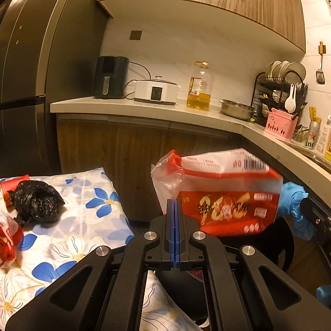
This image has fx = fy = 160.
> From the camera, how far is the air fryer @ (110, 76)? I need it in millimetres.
859 mm.
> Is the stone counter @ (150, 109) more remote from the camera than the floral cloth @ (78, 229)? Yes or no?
Yes.
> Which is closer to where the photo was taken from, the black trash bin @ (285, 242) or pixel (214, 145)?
The black trash bin @ (285, 242).
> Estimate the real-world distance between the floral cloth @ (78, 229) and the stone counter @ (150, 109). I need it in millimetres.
554 mm.
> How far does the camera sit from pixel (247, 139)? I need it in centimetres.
64.1 cm.
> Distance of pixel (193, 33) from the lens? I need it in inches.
35.9 in.
